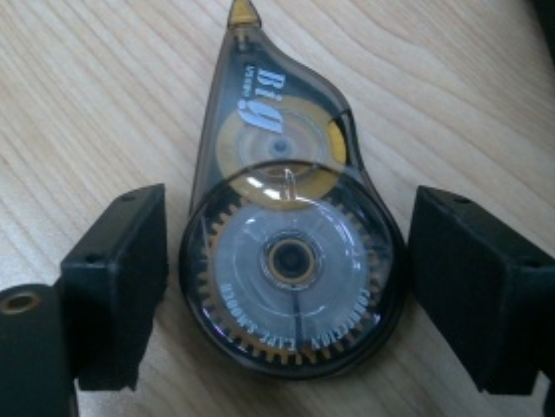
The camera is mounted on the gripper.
| closest between point (47,47) and point (328,309) | point (328,309) |
| depth difference (point (278,43) farther than point (433,311)) | 4.4 cm |
| farther from camera (the translucent smoky correction tape dispenser at (262,129) vs point (507,270)) | the translucent smoky correction tape dispenser at (262,129) |
| point (151,83) z distance from camera | 12.3 cm |
| point (151,83) → the translucent smoky correction tape dispenser at (262,129) length | 4.9 cm |
| point (47,47) to point (507,180) dist | 13.7 cm |
